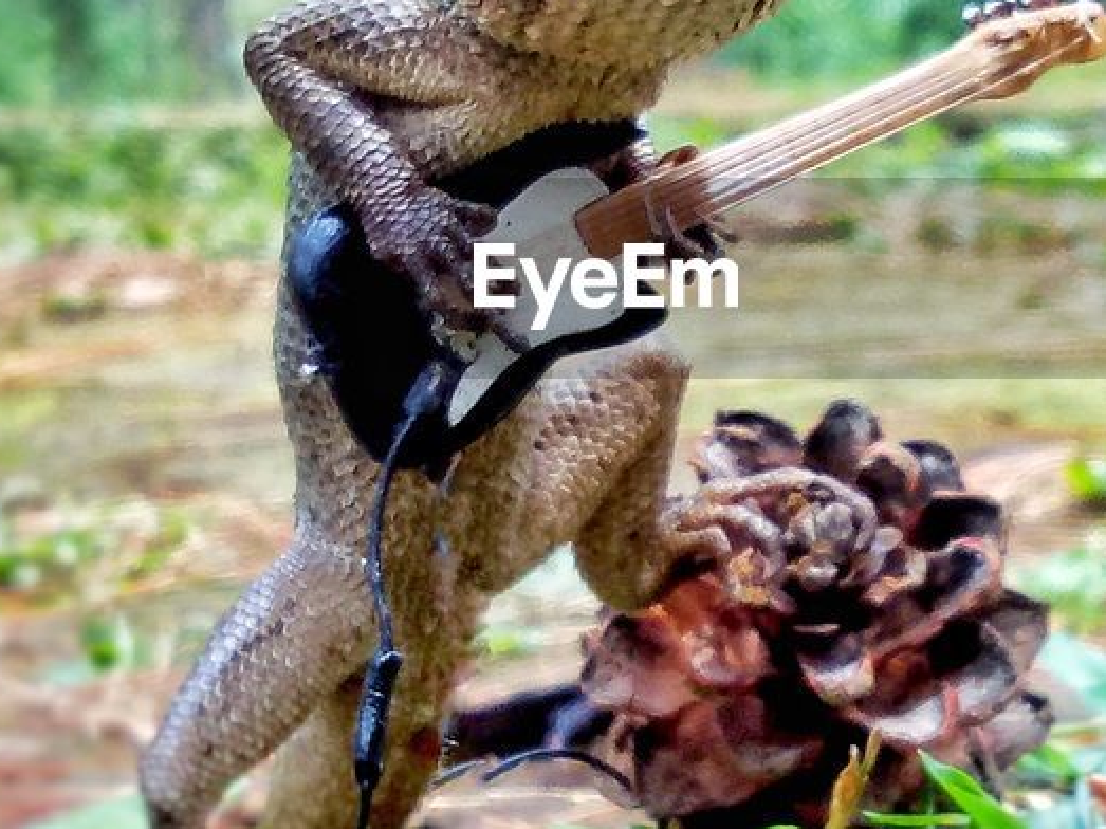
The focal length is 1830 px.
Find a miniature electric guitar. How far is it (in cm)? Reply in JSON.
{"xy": [595, 225], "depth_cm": 14.8}
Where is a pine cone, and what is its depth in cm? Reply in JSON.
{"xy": [821, 631], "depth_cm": 15.2}
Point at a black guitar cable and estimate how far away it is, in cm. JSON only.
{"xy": [366, 707], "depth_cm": 14.3}
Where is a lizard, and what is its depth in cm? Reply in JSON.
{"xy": [400, 100], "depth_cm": 14.6}
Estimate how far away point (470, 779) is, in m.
0.157
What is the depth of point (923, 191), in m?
0.200
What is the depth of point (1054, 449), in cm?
19.3
